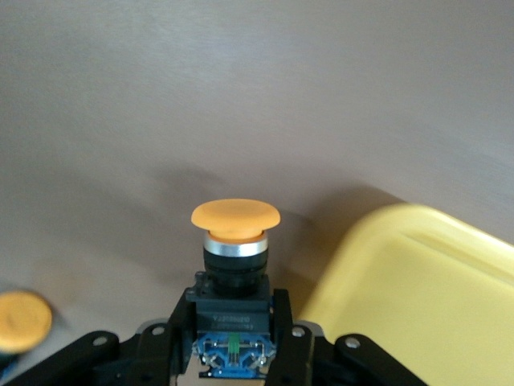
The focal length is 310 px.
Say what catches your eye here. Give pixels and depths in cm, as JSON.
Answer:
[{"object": "yellow button", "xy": [234, 242], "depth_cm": 12.7}]

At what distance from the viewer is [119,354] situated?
11.0 centimetres

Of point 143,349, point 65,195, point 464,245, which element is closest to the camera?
point 143,349

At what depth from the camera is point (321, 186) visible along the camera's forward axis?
18.1cm

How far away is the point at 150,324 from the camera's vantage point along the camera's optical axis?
12.1 centimetres

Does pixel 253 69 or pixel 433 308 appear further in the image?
pixel 433 308

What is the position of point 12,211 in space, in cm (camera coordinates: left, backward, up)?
(15.5, -19.3, -1.1)

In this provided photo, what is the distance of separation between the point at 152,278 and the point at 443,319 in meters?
0.190

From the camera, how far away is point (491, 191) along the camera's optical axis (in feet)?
0.586

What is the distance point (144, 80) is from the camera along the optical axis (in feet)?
0.567

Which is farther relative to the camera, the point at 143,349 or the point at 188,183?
the point at 188,183

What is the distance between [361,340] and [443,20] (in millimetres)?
163

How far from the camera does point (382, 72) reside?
16.7 centimetres

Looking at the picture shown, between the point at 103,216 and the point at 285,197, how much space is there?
0.113 metres

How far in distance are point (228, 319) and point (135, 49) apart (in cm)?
14.8

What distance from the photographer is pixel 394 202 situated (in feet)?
0.596

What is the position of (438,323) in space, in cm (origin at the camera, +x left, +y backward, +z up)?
(-11.6, -19.9, -8.4)

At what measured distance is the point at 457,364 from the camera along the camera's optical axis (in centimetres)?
20.5
